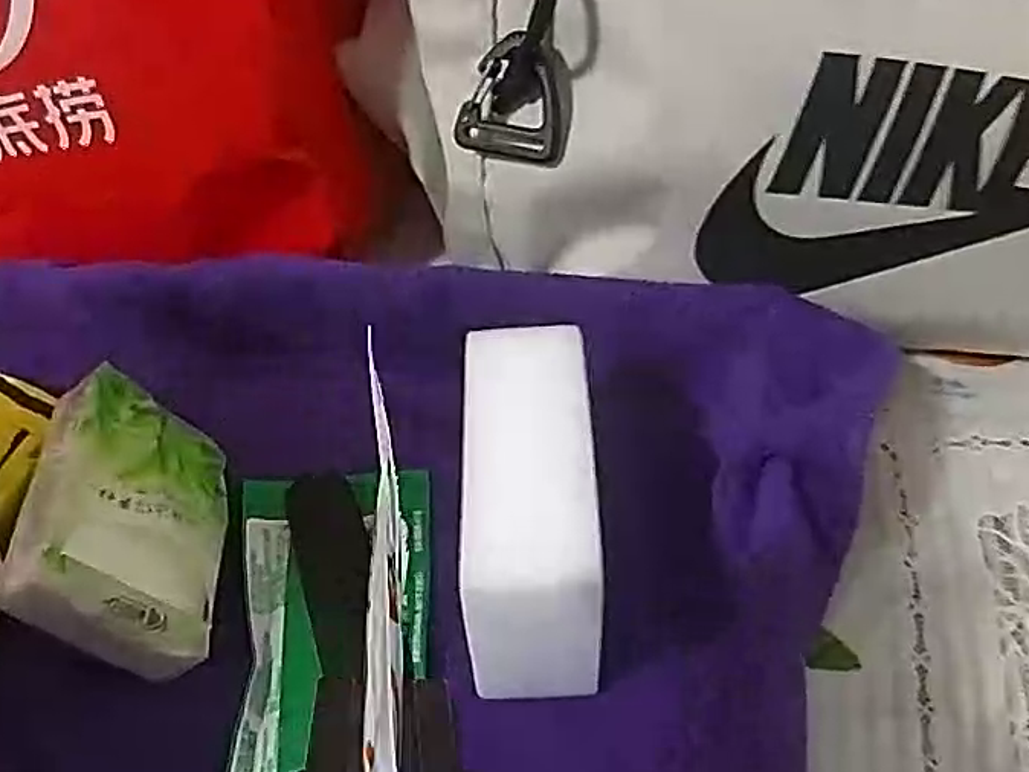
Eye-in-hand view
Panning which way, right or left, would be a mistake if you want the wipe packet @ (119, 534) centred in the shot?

Right

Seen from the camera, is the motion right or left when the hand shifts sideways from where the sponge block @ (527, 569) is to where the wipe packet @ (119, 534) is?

Left

